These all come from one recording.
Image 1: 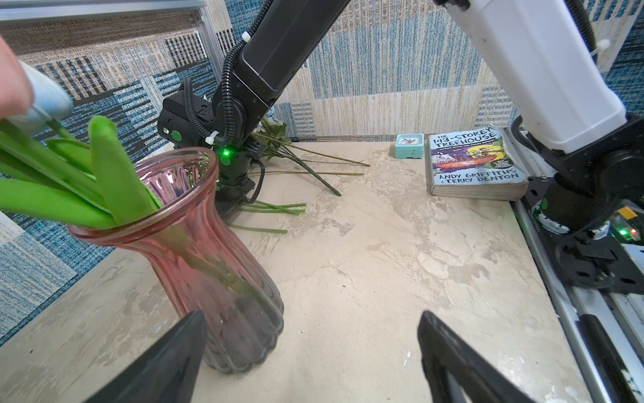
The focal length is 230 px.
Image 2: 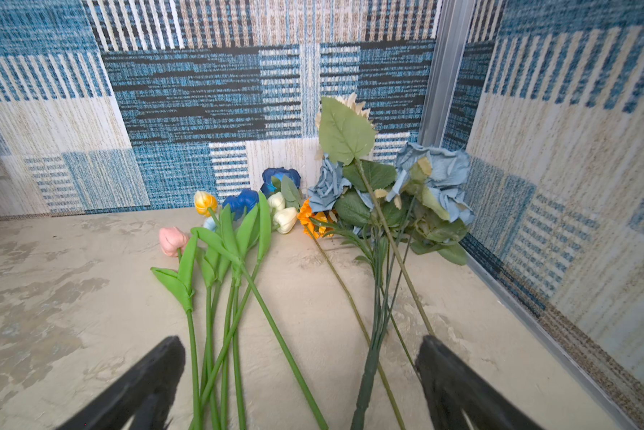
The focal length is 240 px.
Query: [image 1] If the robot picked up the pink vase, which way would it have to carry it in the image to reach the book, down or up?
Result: up
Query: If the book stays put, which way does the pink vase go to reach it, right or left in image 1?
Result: right
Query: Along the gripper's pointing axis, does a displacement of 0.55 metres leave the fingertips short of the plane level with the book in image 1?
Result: No
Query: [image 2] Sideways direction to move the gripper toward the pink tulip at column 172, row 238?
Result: left
